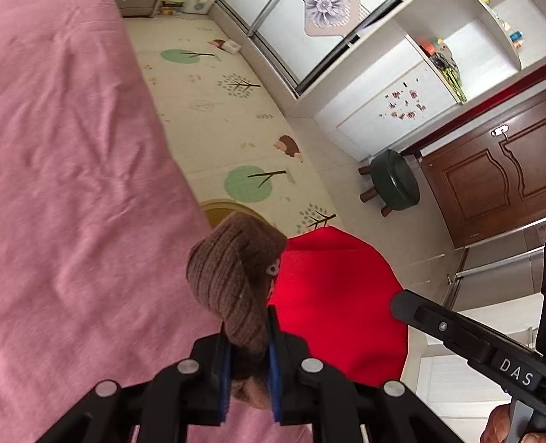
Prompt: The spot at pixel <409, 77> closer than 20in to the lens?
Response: no

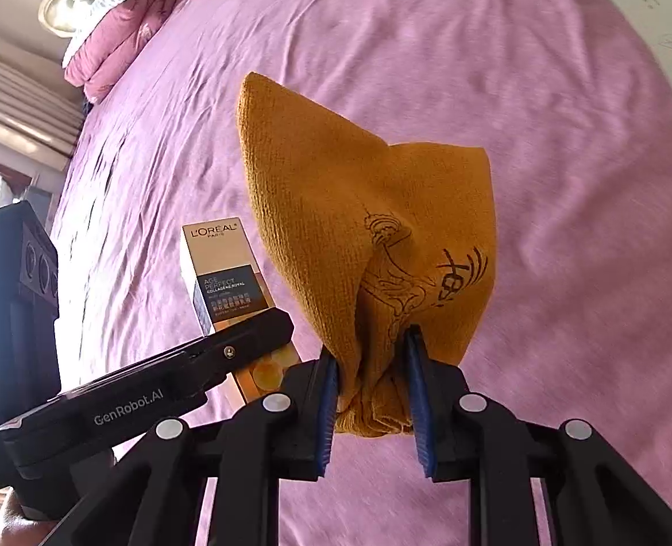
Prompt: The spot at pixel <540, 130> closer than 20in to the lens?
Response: yes

